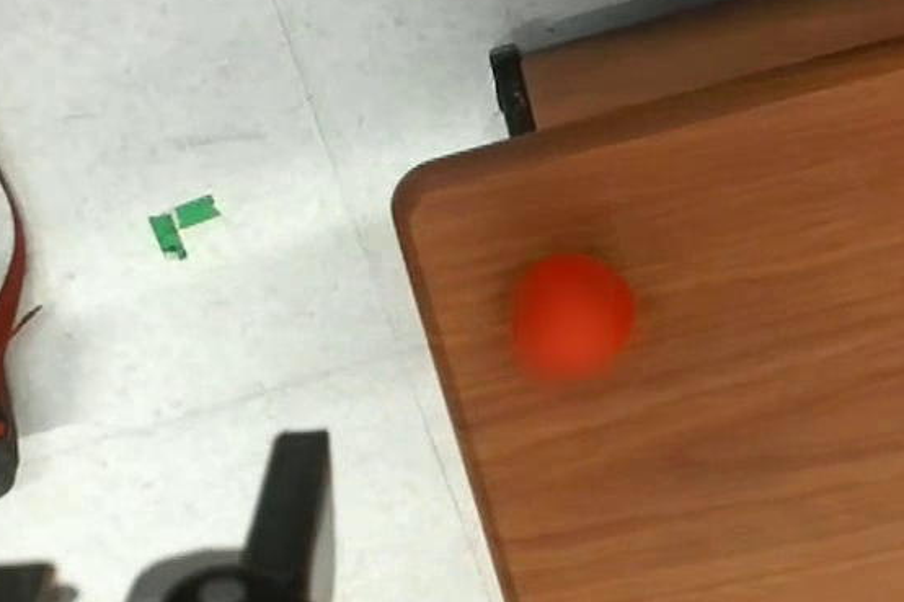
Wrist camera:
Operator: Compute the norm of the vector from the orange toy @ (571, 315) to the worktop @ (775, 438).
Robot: About 107 mm
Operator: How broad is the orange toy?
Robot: About 45 mm
